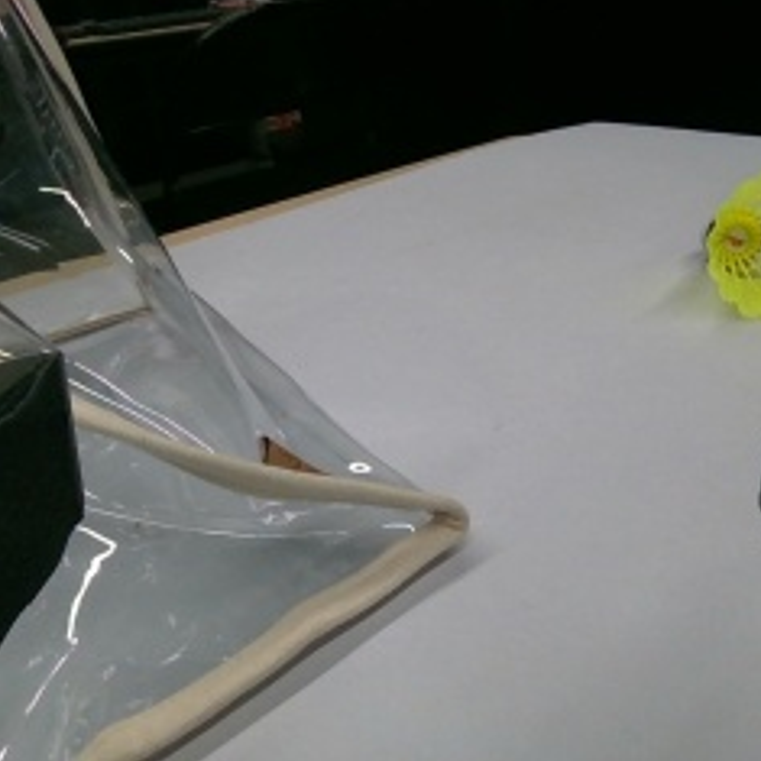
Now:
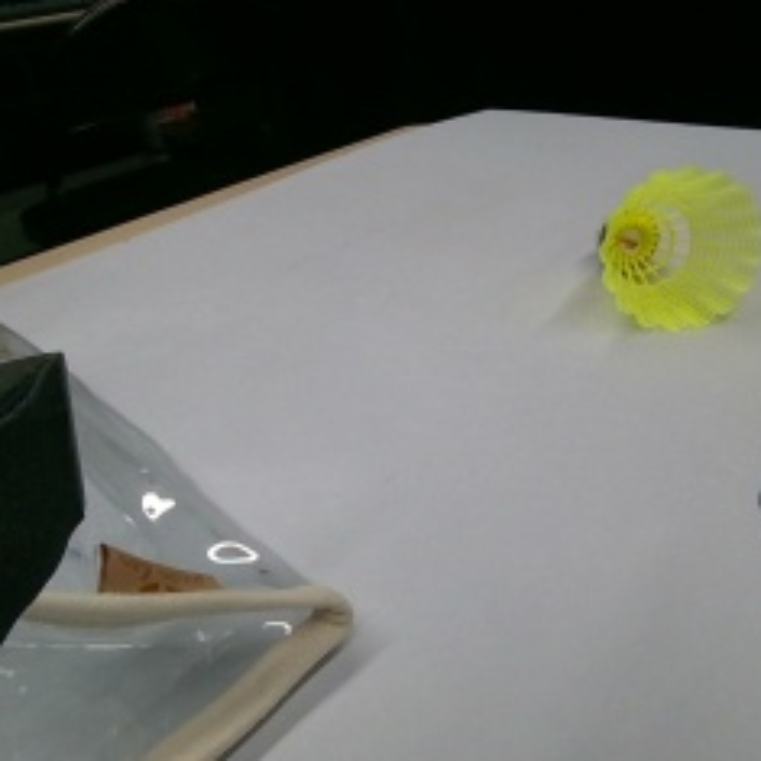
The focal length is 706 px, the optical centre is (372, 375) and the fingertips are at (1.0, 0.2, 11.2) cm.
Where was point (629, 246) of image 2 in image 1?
[734, 244]
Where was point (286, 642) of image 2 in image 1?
[410, 538]
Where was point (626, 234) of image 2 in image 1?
[732, 233]
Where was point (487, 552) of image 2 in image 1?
[588, 490]
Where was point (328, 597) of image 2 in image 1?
[449, 502]
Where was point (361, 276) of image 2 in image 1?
[470, 262]
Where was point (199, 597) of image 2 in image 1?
[345, 482]
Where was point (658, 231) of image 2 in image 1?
out of view
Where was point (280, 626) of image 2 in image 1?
[403, 527]
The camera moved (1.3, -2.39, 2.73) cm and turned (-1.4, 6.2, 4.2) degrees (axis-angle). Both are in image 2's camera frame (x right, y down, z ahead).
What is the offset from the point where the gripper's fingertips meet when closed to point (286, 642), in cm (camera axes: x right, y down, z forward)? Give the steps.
Same point in image 1: (410, 538)
Lens distortion: small
With the camera's turn undone = (410, 538) rotated by (1.4, -6.2, -4.2) degrees = (345, 519)
Parallax in y = 519 - 642 = -123 px
Pixels from centre = 519 - 375 = 144 px
Depth = (focal length * move down - pixels from centre * move ahead) / parallax = (706 * (-2.39) - 144 * 2.73) / (-123) = (-1687.34 - 393.12) / (-123) = -2080.46 / (-123) = 16.9 cm
Right of the camera = (x - centre x) * depth / focal length = (286 - 372) * 16.9 / 706 = -2.1 cm
Down from the camera = (y - centre y) * depth / focal length = (642 - 375) * 16.9 / 706 = 6.4 cm
Offset = (right, down, depth) - fingertips = (-2.1, 6.4, 16.9) - (1.0, 0.2, 11.2) = (-3.1, 6.2, 5.7) cm
If I closed now, would that point be between the fingertips? no
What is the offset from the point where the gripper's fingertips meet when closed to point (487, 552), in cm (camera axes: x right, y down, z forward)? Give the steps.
Same point in image 1: (588, 490)
Lens distortion: small
With the camera's turn undone = (588, 490) rotated by (1.4, -6.2, -4.2) degrees = (513, 457)
Parallax in y = 457 - 552 = -95 px
Pixels from centre = 457 - 375 = 82 px
Depth = (focal length * move down - pixels from centre * move ahead) / parallax = (706 * (-2.39) - 82 * 2.73) / (-95) = (-1687.34 - 223.86) / (-95) = -1911.2 / (-95) = 20.1 cm
Right of the camera = (x - centre x) * depth / focal length = (487 - 372) * 20.1 / 706 = 3.3 cm
Down from the camera = (y - centre y) * depth / focal length = (552 - 375) * 20.1 / 706 = 5.0 cm
Offset = (right, down, depth) - fingertips = (3.3, 5.0, 20.1) - (1.0, 0.2, 11.2) = (2.3, 4.8, 8.9) cm
If I closed now, would that point be between the fingertips? no
